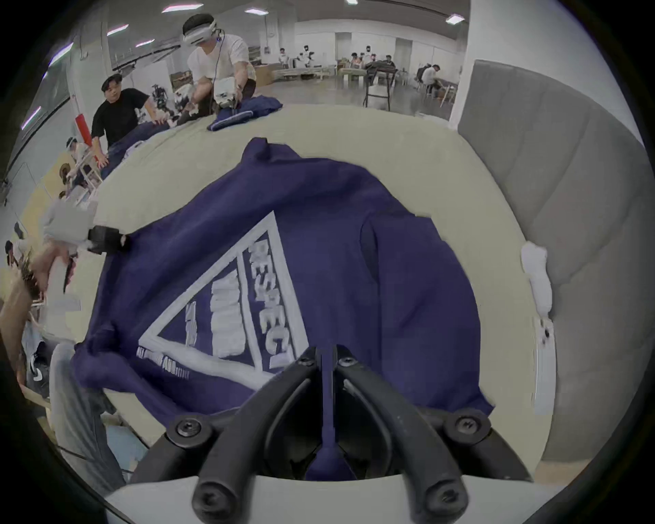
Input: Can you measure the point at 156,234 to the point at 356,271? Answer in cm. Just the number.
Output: 33.7
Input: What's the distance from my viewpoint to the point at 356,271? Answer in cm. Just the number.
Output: 18.6
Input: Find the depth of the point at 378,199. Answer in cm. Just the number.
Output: 25.2
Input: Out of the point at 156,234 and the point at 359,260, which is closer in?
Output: point at 359,260
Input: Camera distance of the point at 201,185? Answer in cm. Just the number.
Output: 34.7
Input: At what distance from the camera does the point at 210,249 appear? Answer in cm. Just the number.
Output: 24.4
